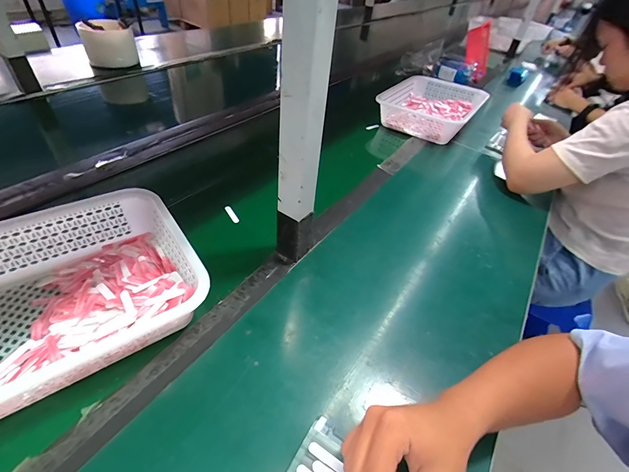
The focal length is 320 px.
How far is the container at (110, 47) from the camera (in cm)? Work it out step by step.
Endpoints: (75, 24), (139, 63)
Real size ≈ 26.1 cm
Size in pixels = sqrt((139 - 75)^2 + (63 - 24)^2) = 75 px
Depth = focal length * real size / size in pixels = 320 * 26.1 / 75 = 111.4 cm
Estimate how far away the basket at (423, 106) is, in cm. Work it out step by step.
Endpoints: (377, 95), (470, 119)
Real size ≈ 32.0 cm
Size in pixels = sqrt((470 - 377)^2 + (119 - 95)^2) = 96 px
Depth = focal length * real size / size in pixels = 320 * 32.0 / 96 = 106.7 cm
